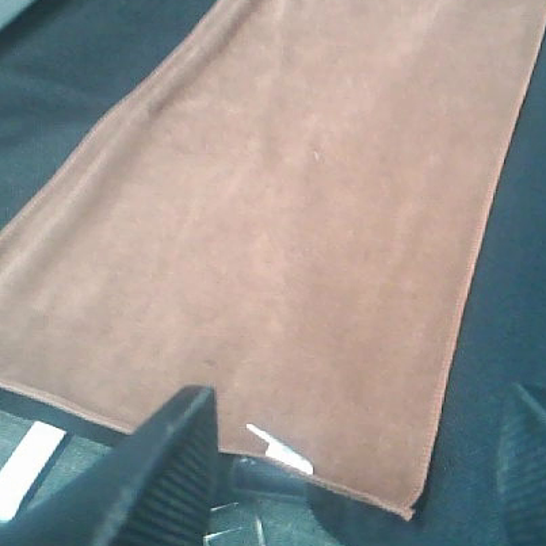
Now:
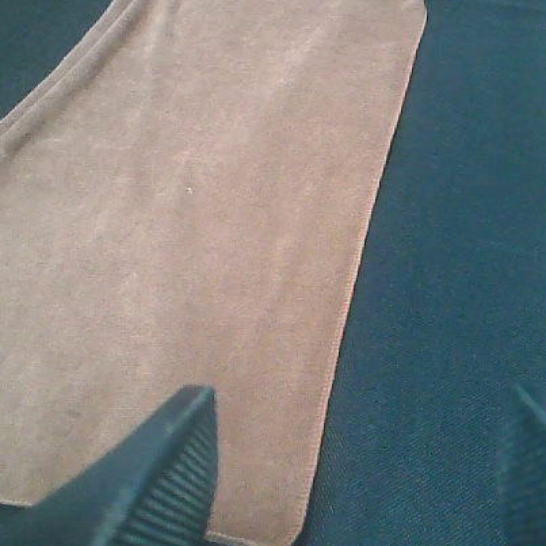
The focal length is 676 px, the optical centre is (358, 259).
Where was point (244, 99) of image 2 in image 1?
[370, 66]
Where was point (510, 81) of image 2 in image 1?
out of view
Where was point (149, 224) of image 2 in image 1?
[278, 187]
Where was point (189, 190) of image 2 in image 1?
[316, 156]
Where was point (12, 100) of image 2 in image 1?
[153, 64]
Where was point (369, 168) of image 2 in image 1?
[495, 138]
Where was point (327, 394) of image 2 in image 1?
[448, 363]
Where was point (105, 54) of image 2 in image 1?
[237, 20]
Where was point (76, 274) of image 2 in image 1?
[212, 232]
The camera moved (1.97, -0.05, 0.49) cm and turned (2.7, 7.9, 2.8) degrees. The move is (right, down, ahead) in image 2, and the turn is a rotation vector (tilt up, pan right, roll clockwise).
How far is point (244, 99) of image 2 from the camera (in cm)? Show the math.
In image 1: (370, 66)
Lens distortion: small
Corrected for the turn = (370, 66) rotated by (-2.7, -7.9, -2.8) degrees = (268, 101)
Shift in x = 268 - 244 = 24 px
Pixels from centre = 268 - 358 = -90 px
Depth = (focal length * move right - pixels from centre * move ahead) / shift = (676 * 1.97 - (-90) * 0.49) / 24 = (1331.72 - (-44.1)) / 24 = 1375.82 / 24 = 57.3 cm
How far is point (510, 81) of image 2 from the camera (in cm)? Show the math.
In image 1: out of view, so can't triangulate
Depth by eye: about 59.4 cm
